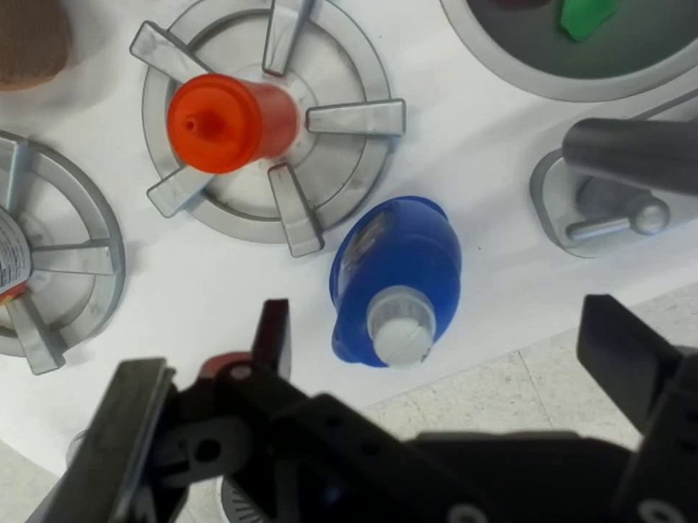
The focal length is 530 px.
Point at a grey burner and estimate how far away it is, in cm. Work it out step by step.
Position in the image: (356, 116)
Endpoints: (144, 128), (404, 128)
Span in pixels = 404 - 144 = 260 px
Real span ≈ 13.5 cm
Depth = focal length × real span / span in pixels = 530 × 13.5 / 260 = 27.5 cm
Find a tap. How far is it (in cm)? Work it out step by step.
Position in the image: (683, 157)
Endpoints: (682, 194), (692, 122)
Span in pixels = √((692 - 682)² + (194 - 122)²) = 73 px
Real span ≈ 1.9 cm
Depth = focal length × real span / span in pixels = 530 × 1.9 / 73 = 13.8 cm
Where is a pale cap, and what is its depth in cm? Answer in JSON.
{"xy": [402, 333], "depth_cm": 17.2}
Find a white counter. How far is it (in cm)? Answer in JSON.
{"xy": [501, 290], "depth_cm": 29.4}
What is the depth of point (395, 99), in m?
0.257
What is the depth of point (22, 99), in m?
0.288
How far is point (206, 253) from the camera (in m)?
0.303
